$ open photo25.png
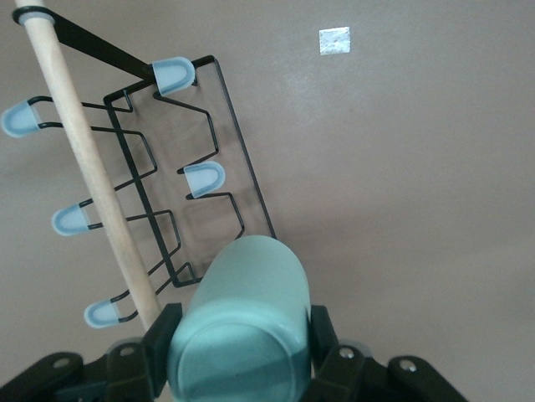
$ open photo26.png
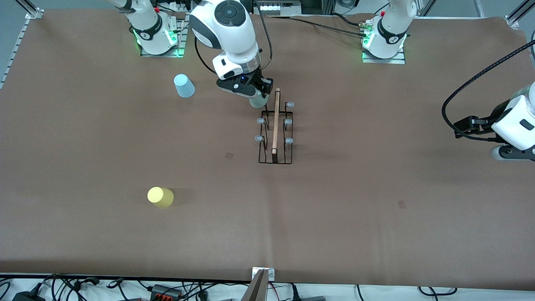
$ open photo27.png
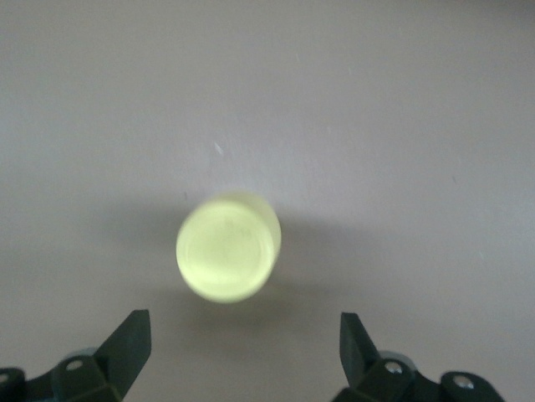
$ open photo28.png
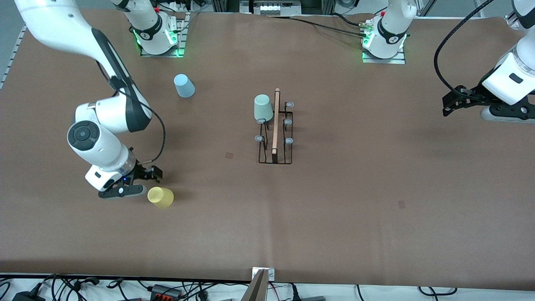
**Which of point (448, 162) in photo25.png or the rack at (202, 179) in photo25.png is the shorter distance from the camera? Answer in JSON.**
{"result": "rack at (202, 179) in photo25.png"}

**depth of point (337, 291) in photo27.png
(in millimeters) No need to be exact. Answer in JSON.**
{"result_mm": 267}

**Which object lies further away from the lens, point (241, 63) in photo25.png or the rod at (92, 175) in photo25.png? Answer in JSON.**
{"result": "point (241, 63) in photo25.png"}

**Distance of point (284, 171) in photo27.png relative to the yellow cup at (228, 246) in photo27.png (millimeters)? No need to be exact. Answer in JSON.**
{"result_mm": 105}

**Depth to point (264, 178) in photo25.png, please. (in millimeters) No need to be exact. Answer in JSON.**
{"result_mm": 356}

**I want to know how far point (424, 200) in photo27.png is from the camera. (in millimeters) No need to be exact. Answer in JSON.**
{"result_mm": 270}

